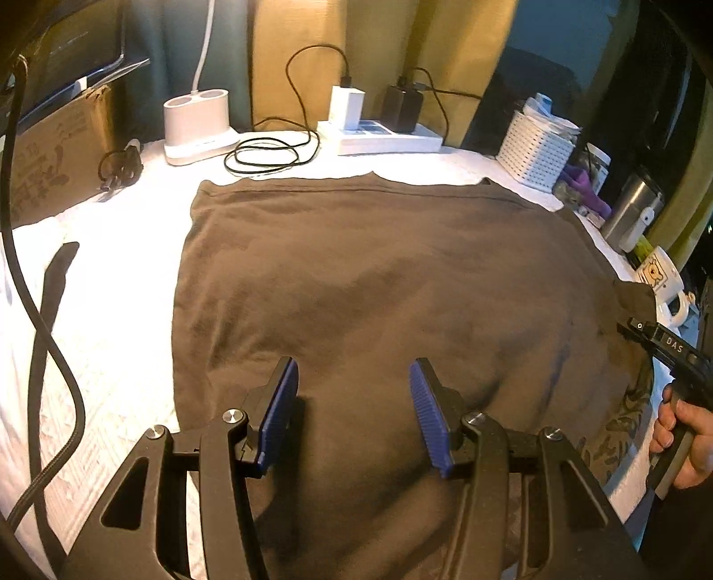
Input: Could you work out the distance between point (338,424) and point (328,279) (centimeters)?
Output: roughly 8.8 cm
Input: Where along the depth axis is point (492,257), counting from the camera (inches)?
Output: Approximately 9.1 in.
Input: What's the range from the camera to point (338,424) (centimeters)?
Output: 12.0 cm or so.
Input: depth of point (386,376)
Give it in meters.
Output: About 0.139 m.
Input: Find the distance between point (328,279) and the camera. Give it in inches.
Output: 6.7 in from the camera.
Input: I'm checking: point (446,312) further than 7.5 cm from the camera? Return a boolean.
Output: true
